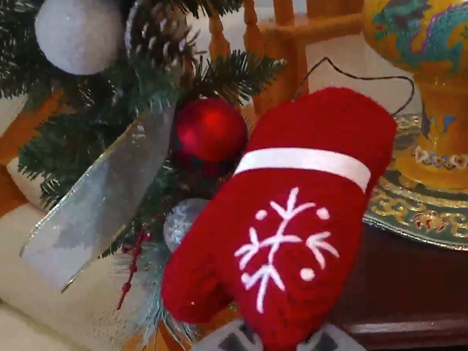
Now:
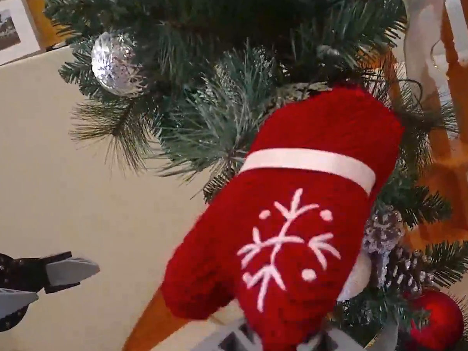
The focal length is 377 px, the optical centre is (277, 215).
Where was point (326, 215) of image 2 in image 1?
moved
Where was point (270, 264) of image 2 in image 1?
moved
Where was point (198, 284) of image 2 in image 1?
moved
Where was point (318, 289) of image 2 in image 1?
on the gripper
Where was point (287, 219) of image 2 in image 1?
moved
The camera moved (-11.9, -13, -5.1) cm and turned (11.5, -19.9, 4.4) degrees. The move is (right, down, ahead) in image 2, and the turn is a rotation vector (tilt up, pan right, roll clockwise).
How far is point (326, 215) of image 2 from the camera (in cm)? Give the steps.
In image 1: it moved, so can't triangulate
Estimated depth: about 10.9 cm
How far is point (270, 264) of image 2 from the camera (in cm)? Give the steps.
In image 1: it moved, so can't triangulate
Estimated depth: about 10.2 cm
